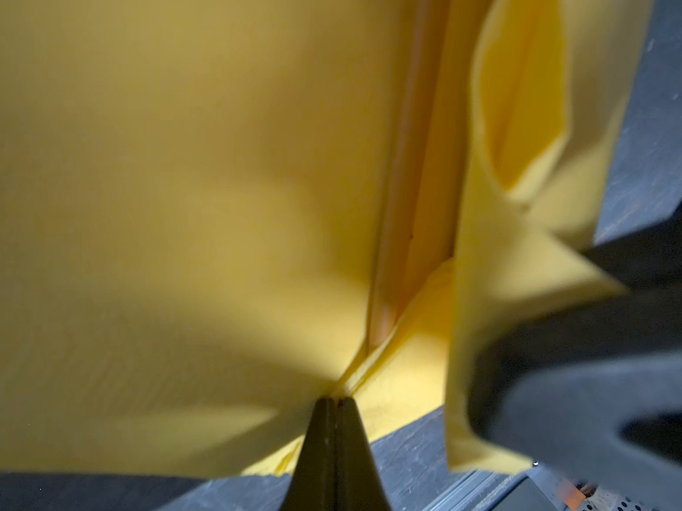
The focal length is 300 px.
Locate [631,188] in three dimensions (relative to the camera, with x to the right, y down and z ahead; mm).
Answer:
(159, -34, 164)

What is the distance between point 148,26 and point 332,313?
6.5cm

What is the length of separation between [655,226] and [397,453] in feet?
0.451

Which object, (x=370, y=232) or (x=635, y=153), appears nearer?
(x=370, y=232)

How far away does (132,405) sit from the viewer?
0.062 m

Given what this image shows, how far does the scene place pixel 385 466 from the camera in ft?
0.457

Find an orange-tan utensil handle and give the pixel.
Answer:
(397, 199)

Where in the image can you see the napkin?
[136, 223]

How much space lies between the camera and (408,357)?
9.9 cm

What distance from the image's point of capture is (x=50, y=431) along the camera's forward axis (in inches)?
2.20

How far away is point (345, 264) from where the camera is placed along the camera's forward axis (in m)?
0.076

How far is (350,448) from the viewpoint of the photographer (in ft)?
0.238

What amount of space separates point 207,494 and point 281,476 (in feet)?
0.082

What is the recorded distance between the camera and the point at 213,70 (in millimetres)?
46

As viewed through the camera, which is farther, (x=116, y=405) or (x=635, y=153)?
(x=635, y=153)

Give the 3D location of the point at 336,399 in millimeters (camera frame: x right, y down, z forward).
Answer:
(-1, 42, 92)

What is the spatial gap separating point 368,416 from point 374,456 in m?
0.041

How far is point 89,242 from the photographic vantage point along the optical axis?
0.047 metres

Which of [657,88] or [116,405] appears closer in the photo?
[116,405]
